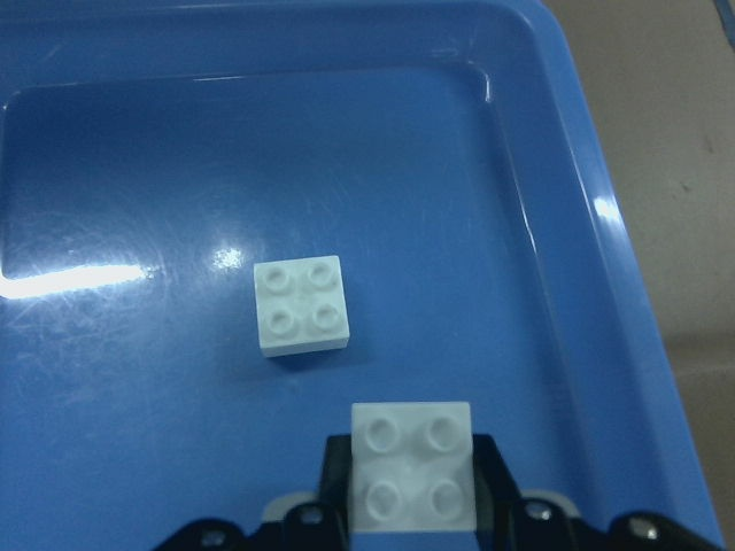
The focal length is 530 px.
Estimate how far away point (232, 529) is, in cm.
10.8
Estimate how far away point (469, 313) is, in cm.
22.0
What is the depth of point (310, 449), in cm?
19.7
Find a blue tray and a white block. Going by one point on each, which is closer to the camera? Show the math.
Blue tray: at (411, 140), depth ≈ 24.3 cm
White block: at (411, 448), depth ≈ 14.2 cm
Depths: 14.2 < 24.3
Closer: white block
